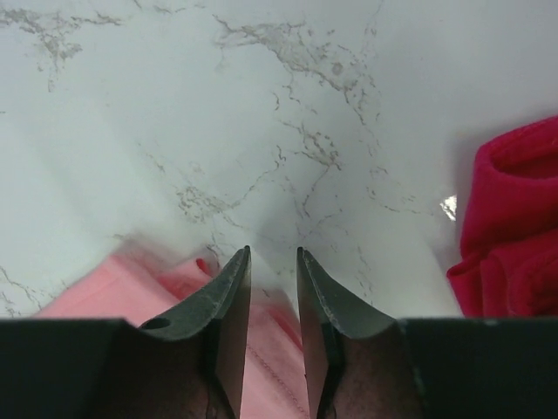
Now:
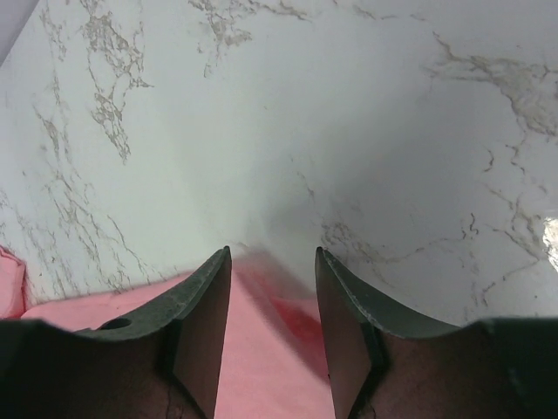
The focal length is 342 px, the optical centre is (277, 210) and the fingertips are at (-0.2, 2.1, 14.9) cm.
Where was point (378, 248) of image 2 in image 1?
[223, 197]
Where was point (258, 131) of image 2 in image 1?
[106, 127]
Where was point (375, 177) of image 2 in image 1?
[204, 139]
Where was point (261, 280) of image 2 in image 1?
[141, 262]
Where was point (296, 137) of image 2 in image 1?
[138, 124]
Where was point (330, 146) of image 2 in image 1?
[165, 124]
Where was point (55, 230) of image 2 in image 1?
out of view
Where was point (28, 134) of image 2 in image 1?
out of view
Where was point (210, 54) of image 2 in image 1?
[50, 70]
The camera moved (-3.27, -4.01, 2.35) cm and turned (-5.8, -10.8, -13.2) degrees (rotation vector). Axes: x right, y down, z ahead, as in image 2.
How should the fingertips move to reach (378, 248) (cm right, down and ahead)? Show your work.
Match in image 1: (223, 197)
Lens distortion: small
Without the rotation = (223, 197) rotated by (5.8, 10.8, 13.2) degrees = (296, 158)
Parallax in y = 158 − 248 = -90 px
Pixels from centre = 158 − 210 = -52 px
Depth = (focal length × move down − pixels from centre × move ahead) ÷ parallax = (342 × (-4.01) − (-52) × 2.35) ÷ (-90) = (-1371.42 − (-122.2)) ÷ (-90) = -1249.22 ÷ (-90) = 13.9 cm
Right of the camera = (x − centre x) × depth ÷ focal length = (378 − 277) × 13.9 ÷ 342 = 4.1 cm
Down from the camera = (y − centre y) × depth ÷ focal length = (248 − 210) × 13.9 ÷ 342 = 1.5 cm
Offset = (right, down, depth) − fingertips = (4.1, 1.5, 13.9) − (-0.2, 2.1, 14.9) = (4.3, -0.6, -1.0) cm
Is that point where the fingertips would close? maybe
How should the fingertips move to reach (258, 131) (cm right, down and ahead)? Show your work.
Match in image 1: (106, 127)
Lens distortion: small
Without the rotation = (106, 127) rotated by (5.8, 10.8, 13.2) degrees = (202, 68)
Parallax in y = 68 − 131 = -63 px
Pixels from centre = 68 − 210 = -142 px
Depth = (focal length × move down − pixels from centre × move ahead) ÷ parallax = (342 × (-4.01) − (-142) × 2.35) ÷ (-63) = (-1371.42 − (-333.7)) ÷ (-63) = -1037.72 ÷ (-63) = 16.5 cm
Right of the camera = (x − centre x) × depth ÷ focal length = (258 − 277) × 16.5 ÷ 342 = -0.9 cm
Down from the camera = (y − centre y) × depth ÷ focal length = (131 − 210) × 16.5 ÷ 342 = -3.8 cm
Offset = (right, down, depth) − fingertips = (-0.9, -3.8, 16.5) − (-0.2, 2.1, 14.9) = (-0.7, -5.9, 1.6) cm
Is that point where the fingertips would close? no
